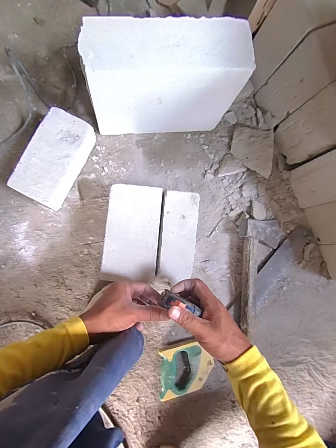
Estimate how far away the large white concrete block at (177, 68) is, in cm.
49.7
